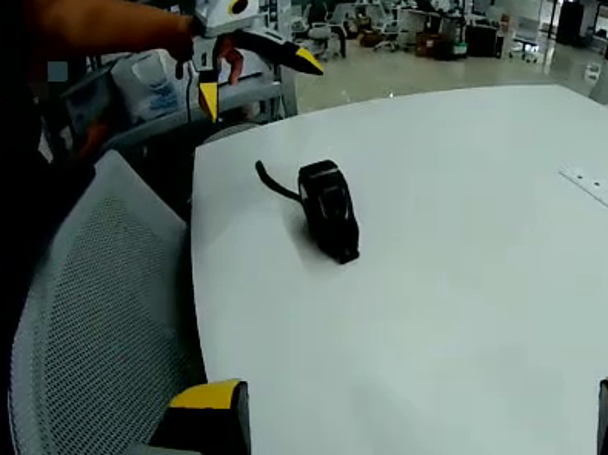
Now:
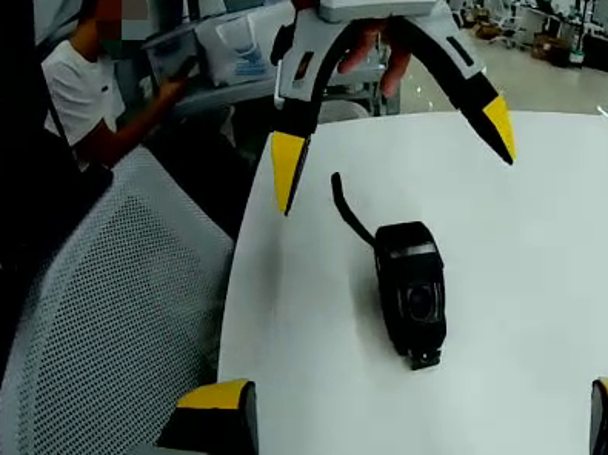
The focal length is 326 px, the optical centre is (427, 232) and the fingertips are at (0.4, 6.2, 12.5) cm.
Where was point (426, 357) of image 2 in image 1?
[349, 253]
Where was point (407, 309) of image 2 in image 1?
[327, 210]
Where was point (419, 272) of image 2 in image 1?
[331, 183]
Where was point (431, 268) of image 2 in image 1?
[339, 180]
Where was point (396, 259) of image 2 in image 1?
[314, 178]
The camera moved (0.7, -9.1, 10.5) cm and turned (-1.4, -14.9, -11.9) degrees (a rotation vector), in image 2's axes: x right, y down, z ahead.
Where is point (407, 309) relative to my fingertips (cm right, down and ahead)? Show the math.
Same point in image 1: (327, 210)
Lens distortion: small
Corrected for the turn = (327, 210) rotated by (1.4, 14.9, 11.9) degrees = (421, 192)
Shift in y = 192 - 309 = -117 px
Pixels from centre = 192 - 232 = -40 px
Depth = (focal length * move down - pixels from centre * move ahead) / shift = (326 * (-9.1) - (-40) * 10.5) / (-117) = (-2966.6 - (-420)) / (-117) = -2546.6 / (-117) = 21.8 cm
Right of the camera: about -1.4 cm
Down from the camera: about 5.3 cm
From the fingertips = (right, down, depth) - fingertips = (-1.4, 5.3, 21.8) - (0.4, 6.2, 12.5) = (-1.8, -0.9, 9.3) cm
Between the fingers? no
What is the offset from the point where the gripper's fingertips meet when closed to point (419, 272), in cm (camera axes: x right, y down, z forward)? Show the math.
Same point in image 1: (331, 183)
Lens distortion: small
Corrected for the turn = (331, 183) rotated by (1.4, 14.9, 11.9) degrees = (430, 167)
Shift in y = 167 - 272 = -105 px
Pixels from centre = 167 - 232 = -65 px
Depth = (focal length * move down - pixels from centre * move ahead) / shift = (326 * (-9.1) - (-65) * 10.5) / (-105) = (-2966.6 - (-682.5)) / (-105) = -2284.1 / (-105) = 21.8 cm
Right of the camera = (x - centre x) * depth / focal length = (419 - 427) * 21.8 / 326 = -0.5 cm
Down from the camera = (y - centre y) * depth / focal length = (272 - 232) * 21.8 / 326 = 2.7 cm
From the fingertips = (right, down, depth) - fingertips = (-0.5, 2.7, 21.8) - (0.4, 6.2, 12.5) = (-0.9, -3.5, 9.3) cm
Between the fingers? no
